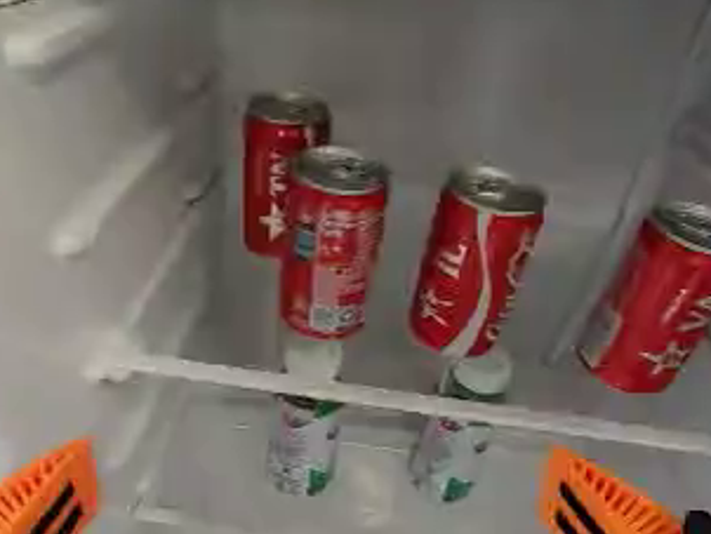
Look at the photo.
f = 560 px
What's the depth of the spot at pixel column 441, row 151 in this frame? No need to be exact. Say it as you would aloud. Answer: fifty-two centimetres
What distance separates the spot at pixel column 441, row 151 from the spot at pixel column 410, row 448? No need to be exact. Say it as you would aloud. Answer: twenty-seven centimetres
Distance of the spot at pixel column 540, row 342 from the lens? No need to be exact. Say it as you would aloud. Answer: sixty-one centimetres
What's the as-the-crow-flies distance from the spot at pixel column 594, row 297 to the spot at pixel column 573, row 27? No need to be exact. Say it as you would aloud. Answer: twenty-five centimetres
